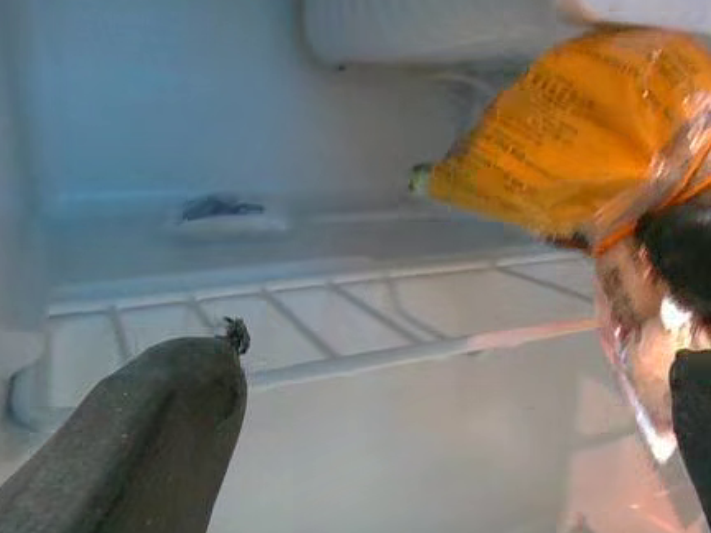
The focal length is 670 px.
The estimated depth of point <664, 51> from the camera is 16.4cm.
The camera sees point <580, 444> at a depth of 36.2cm.
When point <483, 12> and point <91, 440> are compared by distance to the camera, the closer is point <91, 440>.
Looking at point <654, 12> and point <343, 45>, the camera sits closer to point <654, 12>.
